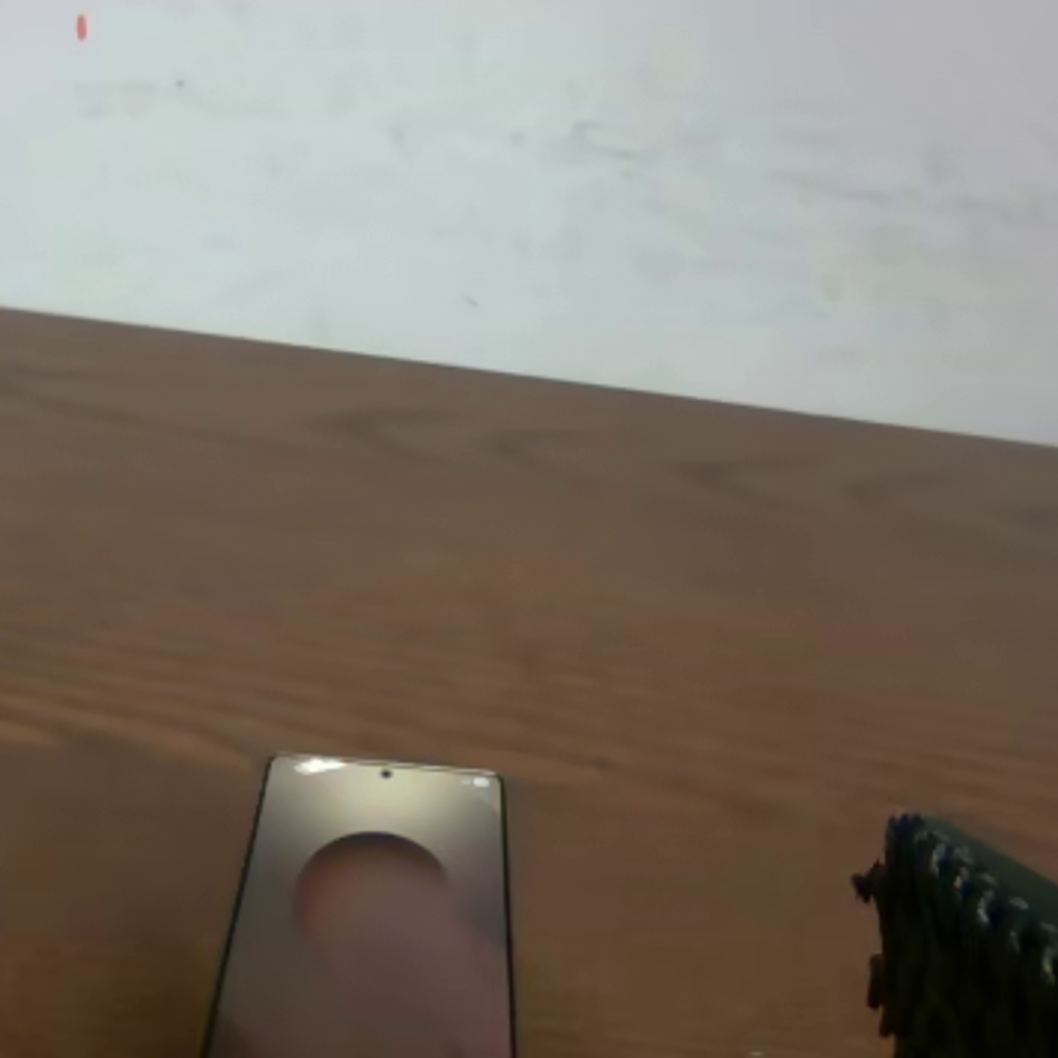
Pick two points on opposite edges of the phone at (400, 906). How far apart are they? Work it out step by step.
Physical size ≈ 7.8 cm
Opposite edges: (236, 906), (508, 906)
Apparent size = 508 − 236 = 272 px
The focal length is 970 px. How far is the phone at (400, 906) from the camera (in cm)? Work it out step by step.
Depth = focal length × physical size ÷ apparent size = 970 × 7.8 ÷ 272 = 27.8 cm
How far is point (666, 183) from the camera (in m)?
0.564
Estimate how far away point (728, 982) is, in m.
0.276
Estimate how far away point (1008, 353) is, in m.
0.620
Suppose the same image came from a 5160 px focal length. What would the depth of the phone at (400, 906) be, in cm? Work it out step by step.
Depth = focal length × physical size ÷ apparent size = 5160 × 7.8 ÷ 272 = 148.0 cm
